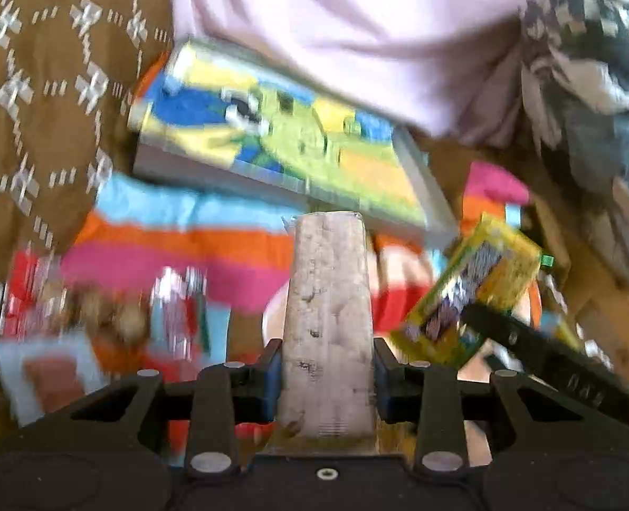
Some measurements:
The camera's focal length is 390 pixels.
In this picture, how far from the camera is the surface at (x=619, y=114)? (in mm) Estimated at 375mm.
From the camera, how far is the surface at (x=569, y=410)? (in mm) Around 72mm.
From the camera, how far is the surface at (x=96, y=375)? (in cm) That's 19.9cm.
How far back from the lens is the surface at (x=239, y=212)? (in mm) Maybe 341mm.
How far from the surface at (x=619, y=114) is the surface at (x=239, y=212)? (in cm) Best guess: 48.6cm.
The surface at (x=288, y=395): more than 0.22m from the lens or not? no
